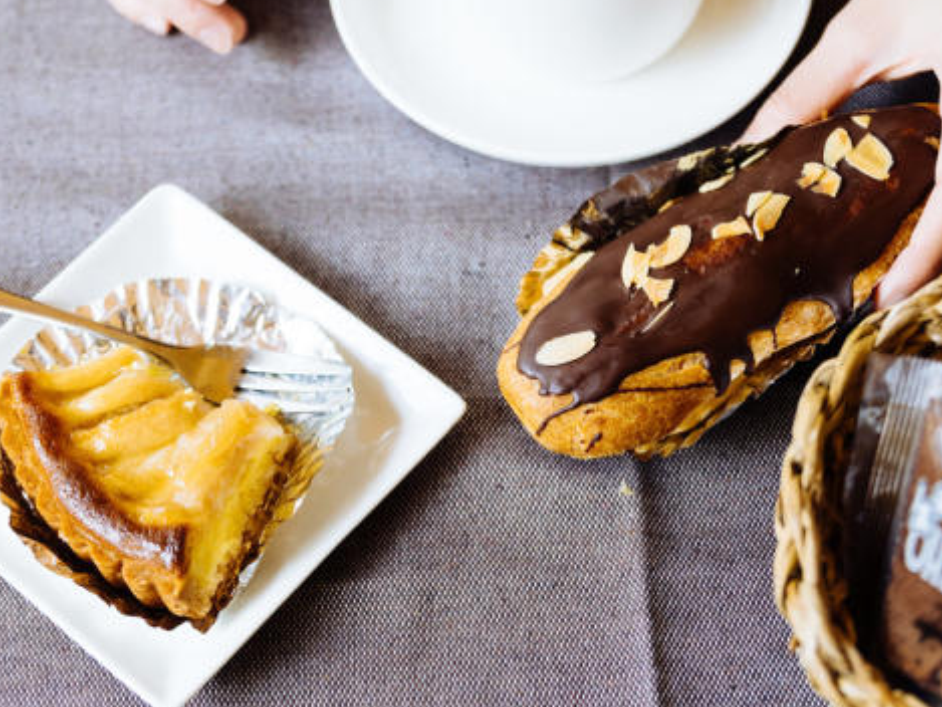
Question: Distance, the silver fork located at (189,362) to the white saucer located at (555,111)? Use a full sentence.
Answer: In the real scene, the silver fork located at (189,362) and the white saucer located at (555,111) are separated by 14.7 cm, point to point.

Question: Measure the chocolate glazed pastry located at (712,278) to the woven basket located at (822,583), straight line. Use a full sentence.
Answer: The estimated distance from the woven basket located at (822,583) to the chocolate glazed pastry located at (712,278) is 10.5 cm.

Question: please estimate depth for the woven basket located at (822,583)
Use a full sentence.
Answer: The woven basket located at (822,583) is at a depth of 40.6 cm.

